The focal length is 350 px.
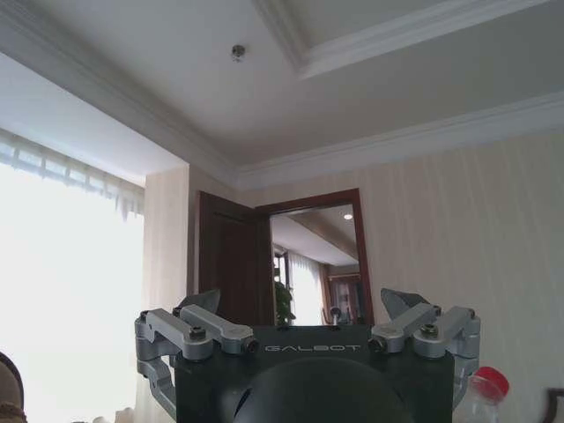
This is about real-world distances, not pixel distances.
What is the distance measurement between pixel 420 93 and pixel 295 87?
0.826 m

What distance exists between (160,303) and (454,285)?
1956 mm

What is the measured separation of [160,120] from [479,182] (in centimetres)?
218.4

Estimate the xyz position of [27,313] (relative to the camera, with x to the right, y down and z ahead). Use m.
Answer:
(-1.612, 0.611, 2.159)

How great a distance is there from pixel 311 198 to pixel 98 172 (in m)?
1.759

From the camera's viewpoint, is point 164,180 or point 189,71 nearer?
point 189,71

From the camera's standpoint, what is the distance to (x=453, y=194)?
95.63 inches

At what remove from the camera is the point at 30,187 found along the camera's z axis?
2313 millimetres

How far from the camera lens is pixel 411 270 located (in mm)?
2428

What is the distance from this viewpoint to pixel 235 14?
1.590 meters

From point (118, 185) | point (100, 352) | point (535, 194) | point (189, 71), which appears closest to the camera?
point (189, 71)

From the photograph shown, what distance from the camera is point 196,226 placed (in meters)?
2.297

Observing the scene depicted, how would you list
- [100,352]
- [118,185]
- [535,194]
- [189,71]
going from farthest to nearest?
[118,185], [100,352], [535,194], [189,71]

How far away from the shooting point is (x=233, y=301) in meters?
2.473

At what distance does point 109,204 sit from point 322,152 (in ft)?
6.008

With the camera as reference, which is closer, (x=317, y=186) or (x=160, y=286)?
(x=160, y=286)

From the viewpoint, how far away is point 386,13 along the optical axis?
1.772m

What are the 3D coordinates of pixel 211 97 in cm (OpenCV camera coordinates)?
(-45.1, -74.3, 216.2)

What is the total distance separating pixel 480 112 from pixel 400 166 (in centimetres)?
65.4

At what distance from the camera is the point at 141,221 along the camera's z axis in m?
3.187

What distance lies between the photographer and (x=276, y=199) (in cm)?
298.2

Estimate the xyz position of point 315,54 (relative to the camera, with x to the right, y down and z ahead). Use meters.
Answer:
(0.182, -0.927, 1.978)
